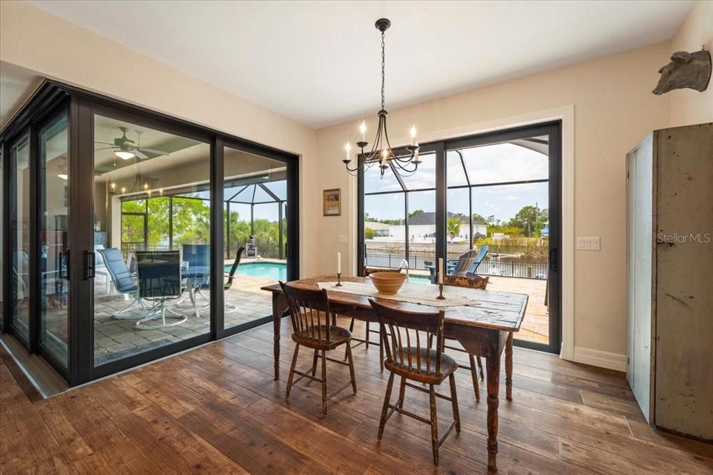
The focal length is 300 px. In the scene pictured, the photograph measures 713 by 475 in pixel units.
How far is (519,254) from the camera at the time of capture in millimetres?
3555

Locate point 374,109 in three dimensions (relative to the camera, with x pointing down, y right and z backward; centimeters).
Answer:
(-167, 24, -391)

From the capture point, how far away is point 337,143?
175 inches

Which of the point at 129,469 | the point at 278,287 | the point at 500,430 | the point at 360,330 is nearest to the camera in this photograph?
the point at 129,469

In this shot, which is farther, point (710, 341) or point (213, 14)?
point (213, 14)

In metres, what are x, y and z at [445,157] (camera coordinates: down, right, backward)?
(-0.98, 1.10, -3.67)

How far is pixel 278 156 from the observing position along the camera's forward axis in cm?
432

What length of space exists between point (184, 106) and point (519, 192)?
370 cm

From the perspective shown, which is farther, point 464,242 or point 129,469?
point 464,242

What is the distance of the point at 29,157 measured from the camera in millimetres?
2992

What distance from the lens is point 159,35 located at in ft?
7.91

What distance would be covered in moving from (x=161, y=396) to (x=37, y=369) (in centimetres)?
147

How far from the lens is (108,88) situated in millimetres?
2439

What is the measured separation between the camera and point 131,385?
2.43 m

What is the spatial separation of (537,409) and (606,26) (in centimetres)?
293

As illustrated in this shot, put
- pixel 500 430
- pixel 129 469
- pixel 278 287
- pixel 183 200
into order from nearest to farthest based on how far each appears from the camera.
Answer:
pixel 129 469 → pixel 500 430 → pixel 278 287 → pixel 183 200

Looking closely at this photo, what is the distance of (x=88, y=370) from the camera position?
246 cm

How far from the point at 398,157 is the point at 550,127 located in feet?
5.75

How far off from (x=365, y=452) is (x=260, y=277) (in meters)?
2.97

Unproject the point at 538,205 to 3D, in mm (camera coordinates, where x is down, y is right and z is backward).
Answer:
(-346, 1987, -3262)

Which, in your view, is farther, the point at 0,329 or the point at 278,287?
the point at 0,329

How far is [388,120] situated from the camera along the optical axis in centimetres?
396

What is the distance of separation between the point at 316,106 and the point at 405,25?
1.76 metres
